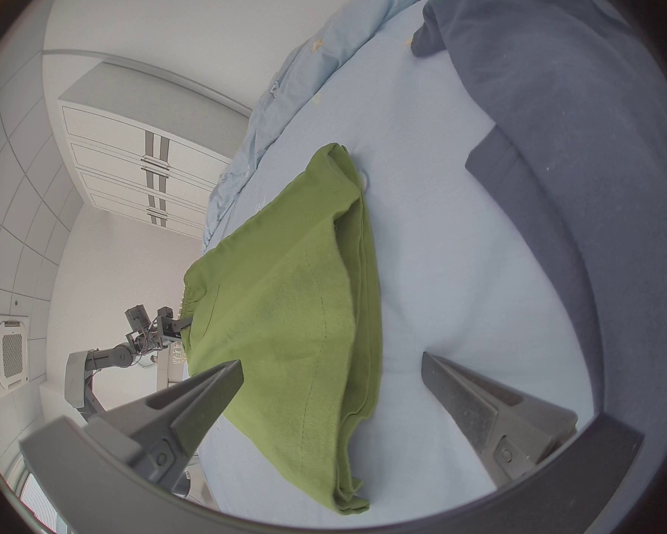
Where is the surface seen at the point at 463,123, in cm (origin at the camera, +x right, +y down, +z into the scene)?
(7.6, -8.3, 8.4)

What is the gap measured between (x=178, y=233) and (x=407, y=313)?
2896 millimetres

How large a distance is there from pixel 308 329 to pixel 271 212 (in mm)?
136

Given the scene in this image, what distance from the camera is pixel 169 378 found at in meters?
2.250

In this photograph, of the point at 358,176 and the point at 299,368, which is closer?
the point at 299,368

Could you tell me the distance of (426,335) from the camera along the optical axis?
7.9 centimetres

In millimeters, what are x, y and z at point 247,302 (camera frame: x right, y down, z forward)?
(-68, 28, 145)

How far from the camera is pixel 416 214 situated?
0.322 feet

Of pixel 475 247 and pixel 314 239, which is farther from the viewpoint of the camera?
pixel 314 239

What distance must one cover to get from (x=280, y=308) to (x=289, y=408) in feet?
0.203

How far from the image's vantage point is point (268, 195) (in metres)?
0.306

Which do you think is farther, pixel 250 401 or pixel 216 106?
pixel 216 106

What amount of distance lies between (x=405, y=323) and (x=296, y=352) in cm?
6.4

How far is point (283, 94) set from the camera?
34.6cm

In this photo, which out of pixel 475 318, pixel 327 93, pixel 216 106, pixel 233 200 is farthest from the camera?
pixel 216 106

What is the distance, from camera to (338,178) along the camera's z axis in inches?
5.12

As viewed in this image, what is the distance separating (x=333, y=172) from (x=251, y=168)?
0.480 m

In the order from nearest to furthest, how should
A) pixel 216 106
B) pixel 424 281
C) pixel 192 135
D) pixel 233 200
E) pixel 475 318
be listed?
pixel 475 318
pixel 424 281
pixel 233 200
pixel 192 135
pixel 216 106

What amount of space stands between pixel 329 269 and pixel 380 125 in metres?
0.128

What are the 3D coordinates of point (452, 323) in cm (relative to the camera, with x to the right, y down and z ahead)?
(5.0, 2.3, 7.2)

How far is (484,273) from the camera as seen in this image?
6.8 cm

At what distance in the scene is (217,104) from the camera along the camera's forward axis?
1.045m

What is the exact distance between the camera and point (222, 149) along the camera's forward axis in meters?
1.047
